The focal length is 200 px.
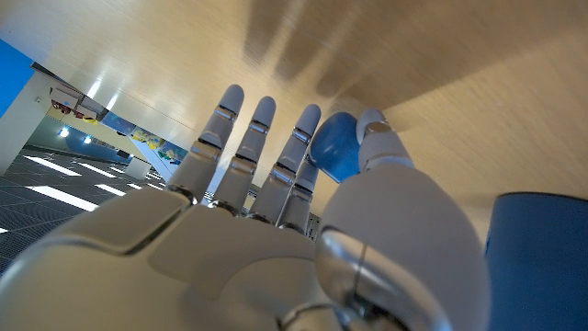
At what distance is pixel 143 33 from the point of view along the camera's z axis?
0.716ft

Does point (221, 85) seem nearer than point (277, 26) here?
No

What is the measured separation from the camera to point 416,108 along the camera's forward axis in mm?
142

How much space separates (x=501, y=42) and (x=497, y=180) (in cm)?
13.8

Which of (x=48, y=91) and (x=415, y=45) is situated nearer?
(x=415, y=45)

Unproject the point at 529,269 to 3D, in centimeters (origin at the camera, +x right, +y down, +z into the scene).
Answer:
(18.5, 7.1, 15.7)

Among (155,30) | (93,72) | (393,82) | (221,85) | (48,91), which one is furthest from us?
(48,91)

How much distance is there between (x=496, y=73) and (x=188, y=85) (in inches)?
12.74

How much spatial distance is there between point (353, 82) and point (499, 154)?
0.381 ft

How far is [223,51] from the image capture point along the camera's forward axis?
18.3cm

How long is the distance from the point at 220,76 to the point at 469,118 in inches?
8.95

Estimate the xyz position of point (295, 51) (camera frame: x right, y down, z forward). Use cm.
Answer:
(0.4, -7.8, 14.5)

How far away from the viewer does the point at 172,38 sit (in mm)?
200

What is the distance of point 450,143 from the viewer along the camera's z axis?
0.524ft

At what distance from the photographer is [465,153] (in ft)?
0.532

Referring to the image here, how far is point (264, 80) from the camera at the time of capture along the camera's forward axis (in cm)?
19.5

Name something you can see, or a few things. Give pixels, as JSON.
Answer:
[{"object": "rounded blue bottle cap", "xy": [333, 154]}]

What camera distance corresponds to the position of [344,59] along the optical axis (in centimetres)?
13.1
